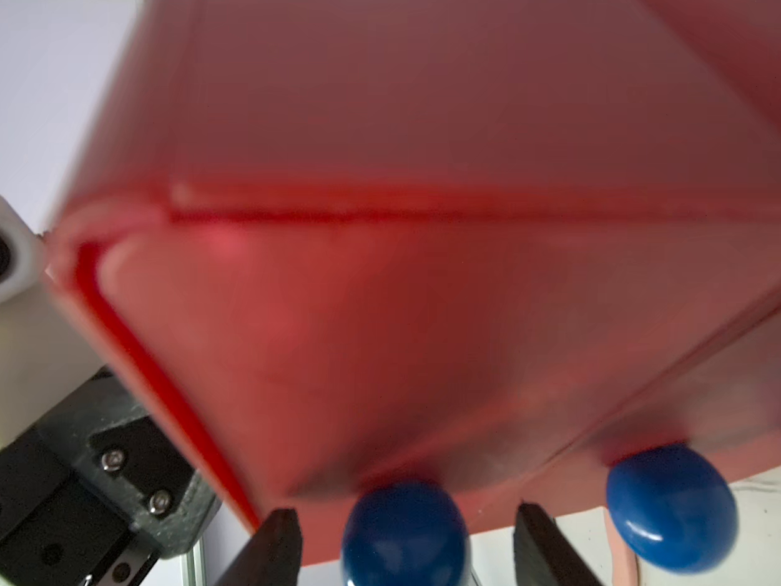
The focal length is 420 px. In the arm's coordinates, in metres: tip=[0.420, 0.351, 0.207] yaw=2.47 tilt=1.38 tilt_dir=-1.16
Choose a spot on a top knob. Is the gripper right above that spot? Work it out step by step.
Top knob: pixel (402, 558)
Going straight down, the gripper lands at: (402, 530)
Offset right in the picture ≈ 0.006 m
Offset up in the picture ≈ -0.001 m
Picture right, in the arm's axes = (cos(yaw), sin(yaw)) = (cos(2.47), sin(2.47)) = (-0.783, 0.622)
Picture up, in the arm's axes = (-sin(yaw), cos(yaw)) = (-0.622, -0.783)
Move = offset right * picture right + offset up * picture up = 0.006 * (-0.783, 0.622) + (-0.001) * (-0.622, -0.783) = (-0.004, 0.005) m
Goal = tip + move = (0.420, 0.351) + (-0.004, 0.005) = (0.416, 0.356) m
Distance to move = sqrt((-0.004)^2 + 0.005^2) = 0.006 m
Lined up (within 0.02 m)? 0.006 < 0.02, so yes
